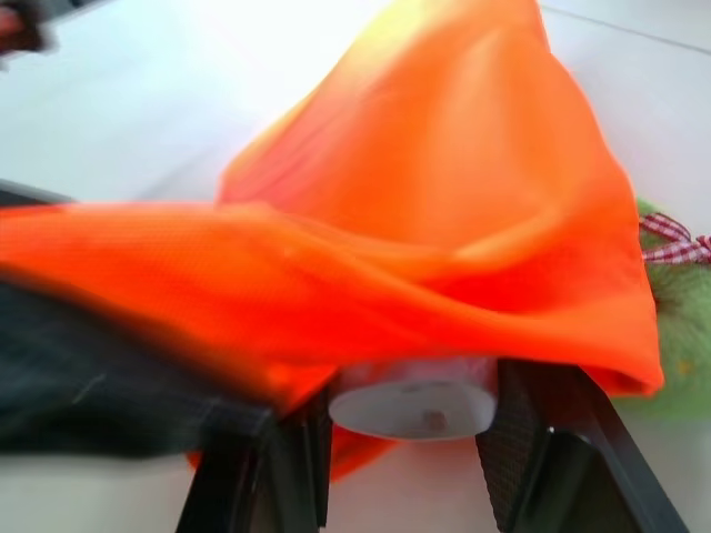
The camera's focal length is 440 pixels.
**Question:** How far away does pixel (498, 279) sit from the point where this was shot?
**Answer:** 7 cm

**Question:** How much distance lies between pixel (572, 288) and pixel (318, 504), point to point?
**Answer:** 5 cm

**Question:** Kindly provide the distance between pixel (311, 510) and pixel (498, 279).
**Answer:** 5 cm

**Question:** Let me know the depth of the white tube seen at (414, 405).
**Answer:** 7 cm

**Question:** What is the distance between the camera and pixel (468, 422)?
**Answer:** 7 cm

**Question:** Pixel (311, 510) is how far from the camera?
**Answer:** 7 cm

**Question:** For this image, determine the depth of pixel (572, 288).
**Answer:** 7 cm

